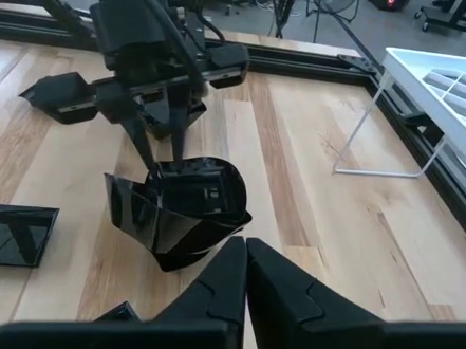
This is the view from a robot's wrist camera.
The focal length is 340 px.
Q: how far is the small square plate near (8,236) in front of gripper along the direction its pointing
Measure in centimetres.
A: 16.2
Q: In image terms, is the small square plate near (8,236) left of the end effector?
A: yes
